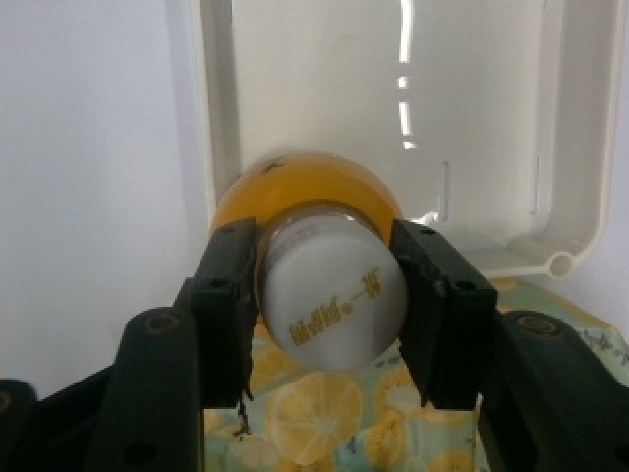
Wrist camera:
Tell me how far into the scene the orange bottle at (307, 185) sits, measured from the camera. (in meters) Roughly is fine. Reply in plain English.
As far as I can tell, the orange bottle at (307, 185) is 0.12 metres from the camera.

If I'm looking through this camera, how far away is the surface at (317, 120)? (in meters) Roughly is fine. Reply in plain English.
From where the picture was taken, the surface at (317, 120) is about 0.24 metres away.

Which has the larger distance to the camera, the white cap at (335, 294) or the surface at (590, 309)? Reply in plain English.
Between the surface at (590, 309) and the white cap at (335, 294), the one that lies farther from the camera is the surface at (590, 309).

Under 0.03 metres from the camera, the surface at (563, 339)? Answer yes or no.
no

So how far away from us is the surface at (50, 67) in this picture? (in meters) Roughly is fine. Reply in plain English.
From where the picture was taken, the surface at (50, 67) is about 0.21 metres away.

What's the length of the vector from the orange bottle at (307, 185) to the surface at (278, 193)? (in meters) Roughly is fine. Reply in plain English.
The vector from the orange bottle at (307, 185) to the surface at (278, 193) has a length of 0.01 metres.

